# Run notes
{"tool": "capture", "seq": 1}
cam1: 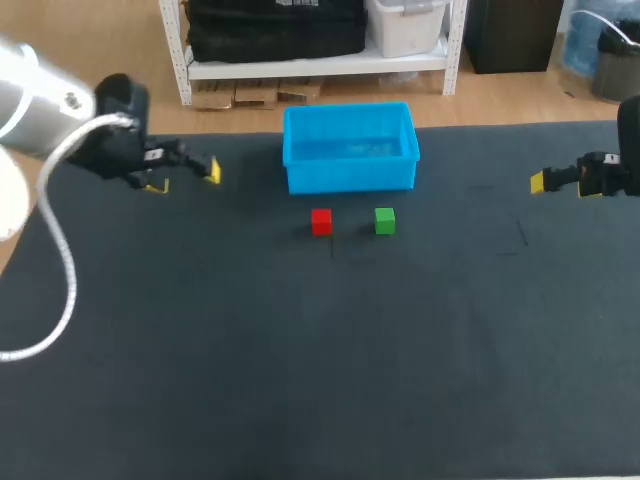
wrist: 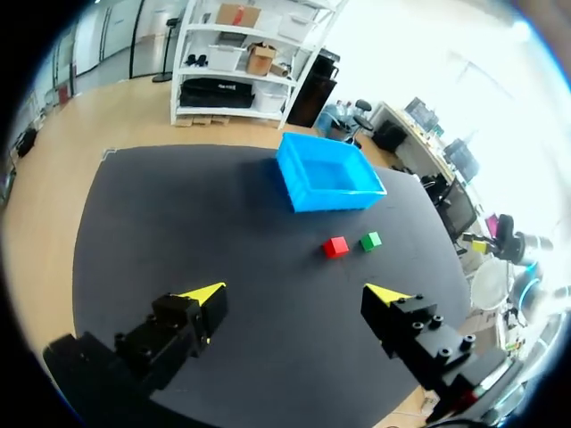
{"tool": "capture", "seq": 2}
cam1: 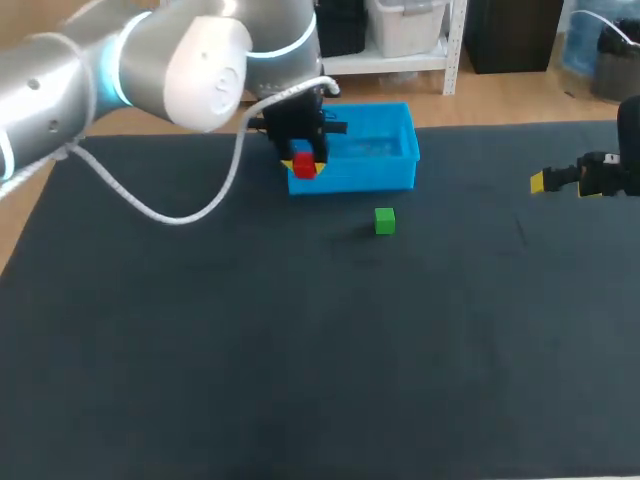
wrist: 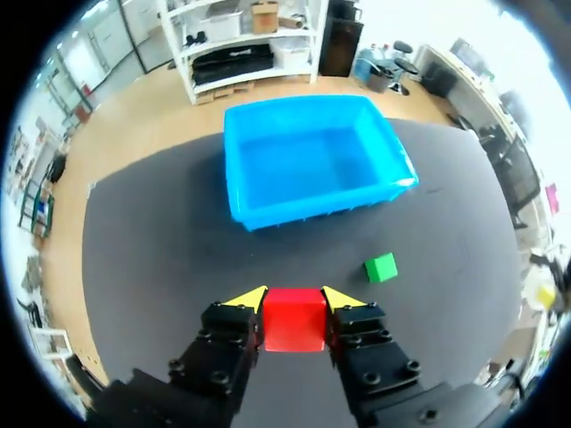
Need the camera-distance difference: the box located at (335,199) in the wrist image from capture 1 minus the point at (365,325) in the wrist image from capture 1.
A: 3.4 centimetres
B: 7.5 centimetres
B: 7.5 centimetres

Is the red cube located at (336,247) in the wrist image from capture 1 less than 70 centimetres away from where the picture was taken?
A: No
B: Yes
B: Yes

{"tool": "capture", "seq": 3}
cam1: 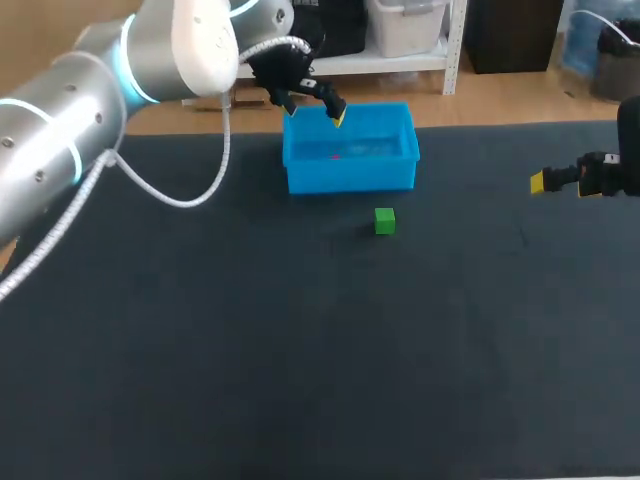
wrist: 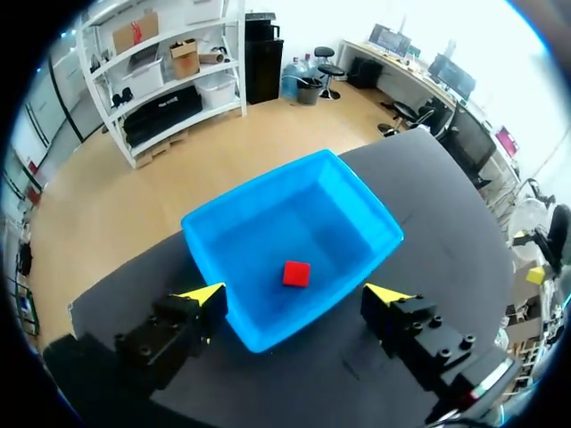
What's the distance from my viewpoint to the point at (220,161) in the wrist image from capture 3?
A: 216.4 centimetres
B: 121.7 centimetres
B: 121.7 centimetres

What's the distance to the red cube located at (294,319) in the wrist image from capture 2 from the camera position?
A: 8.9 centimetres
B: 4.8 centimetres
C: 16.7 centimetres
A: 8.9 centimetres

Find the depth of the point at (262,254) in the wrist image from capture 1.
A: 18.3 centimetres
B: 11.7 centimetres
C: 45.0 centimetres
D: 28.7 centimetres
D: 28.7 centimetres

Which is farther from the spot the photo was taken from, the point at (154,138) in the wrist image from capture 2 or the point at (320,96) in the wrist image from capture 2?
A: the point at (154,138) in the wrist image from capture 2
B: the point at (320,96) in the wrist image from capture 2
A: the point at (154,138) in the wrist image from capture 2

